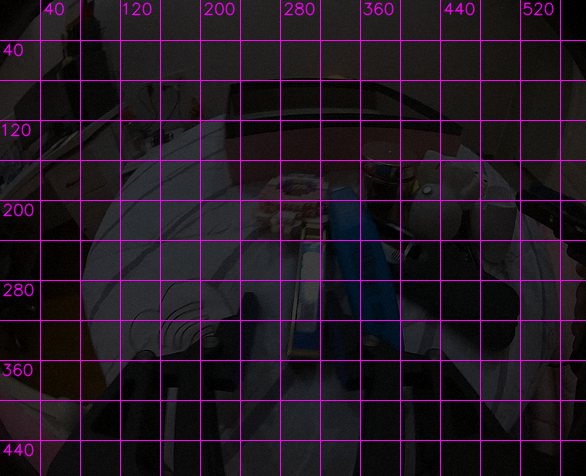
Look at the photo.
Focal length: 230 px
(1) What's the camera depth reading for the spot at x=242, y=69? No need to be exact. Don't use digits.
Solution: ninety-six centimetres
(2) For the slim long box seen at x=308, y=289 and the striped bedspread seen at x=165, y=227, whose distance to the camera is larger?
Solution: the striped bedspread
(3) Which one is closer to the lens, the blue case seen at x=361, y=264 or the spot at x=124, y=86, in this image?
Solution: the blue case seen at x=361, y=264
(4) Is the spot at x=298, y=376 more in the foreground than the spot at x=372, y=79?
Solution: yes
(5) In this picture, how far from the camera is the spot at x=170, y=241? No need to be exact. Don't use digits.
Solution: fifteen centimetres
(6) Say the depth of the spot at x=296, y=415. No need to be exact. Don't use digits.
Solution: eight centimetres
